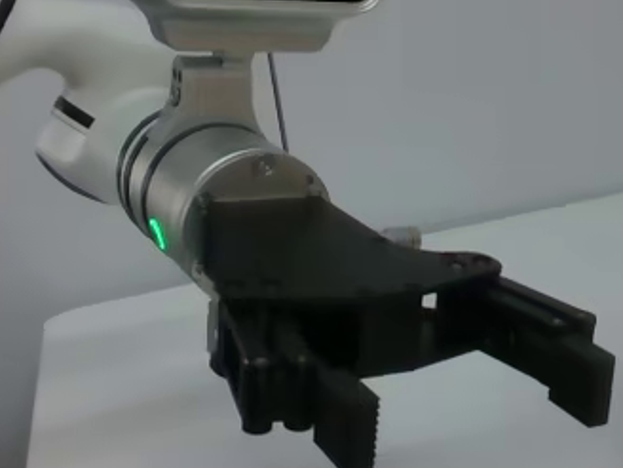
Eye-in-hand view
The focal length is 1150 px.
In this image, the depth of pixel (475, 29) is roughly 89 cm.
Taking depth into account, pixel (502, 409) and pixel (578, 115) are 43 cm apart.
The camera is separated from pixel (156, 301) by 84 cm.
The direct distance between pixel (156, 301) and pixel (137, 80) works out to 33 cm.
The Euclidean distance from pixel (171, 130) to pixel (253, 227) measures 7 cm.
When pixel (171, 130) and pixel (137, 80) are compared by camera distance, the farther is pixel (137, 80).
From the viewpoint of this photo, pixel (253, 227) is 40 cm away.
